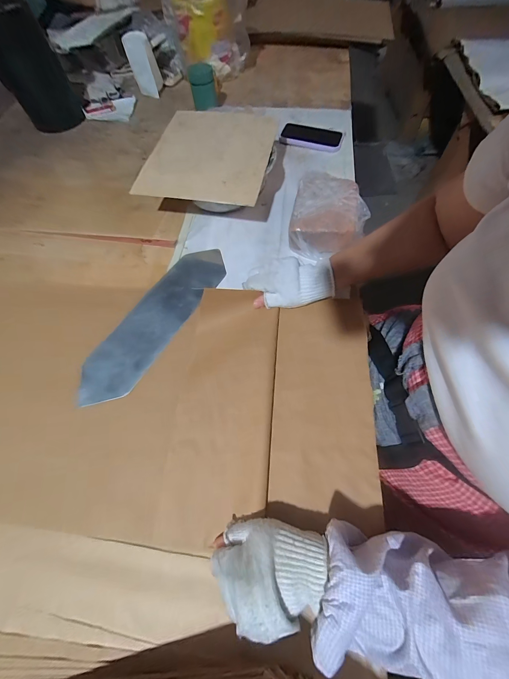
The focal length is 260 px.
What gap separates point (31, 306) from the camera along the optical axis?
0.486 m

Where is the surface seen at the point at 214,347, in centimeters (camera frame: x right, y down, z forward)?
(-6.1, 1.2, 40.3)

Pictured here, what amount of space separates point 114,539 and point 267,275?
0.402m

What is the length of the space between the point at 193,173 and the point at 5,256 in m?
0.439

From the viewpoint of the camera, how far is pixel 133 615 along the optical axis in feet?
0.937

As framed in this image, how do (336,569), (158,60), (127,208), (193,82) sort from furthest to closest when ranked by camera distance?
(158,60), (193,82), (127,208), (336,569)

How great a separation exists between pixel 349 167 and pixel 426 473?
24.80 inches

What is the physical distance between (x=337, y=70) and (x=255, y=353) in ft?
3.156

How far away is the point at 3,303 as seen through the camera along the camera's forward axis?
0.501 meters

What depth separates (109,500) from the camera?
0.329 m

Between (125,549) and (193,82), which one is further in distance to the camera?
(193,82)

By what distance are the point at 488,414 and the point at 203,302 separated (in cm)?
35.5

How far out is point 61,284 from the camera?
0.502 m

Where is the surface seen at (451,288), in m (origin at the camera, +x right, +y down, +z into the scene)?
(0.177, -0.046, 0.234)

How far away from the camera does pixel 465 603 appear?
210mm

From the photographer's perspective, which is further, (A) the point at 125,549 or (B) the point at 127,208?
(B) the point at 127,208

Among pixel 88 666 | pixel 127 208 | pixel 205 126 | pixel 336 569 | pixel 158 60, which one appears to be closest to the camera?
pixel 336 569

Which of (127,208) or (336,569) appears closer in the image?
(336,569)

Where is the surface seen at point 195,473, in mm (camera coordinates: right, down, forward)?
(-77, 174, 338)

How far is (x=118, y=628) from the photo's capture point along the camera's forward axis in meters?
0.281

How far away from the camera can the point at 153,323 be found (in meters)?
0.439

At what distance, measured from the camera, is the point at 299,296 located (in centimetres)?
40.4

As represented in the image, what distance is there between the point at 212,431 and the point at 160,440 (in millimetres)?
71
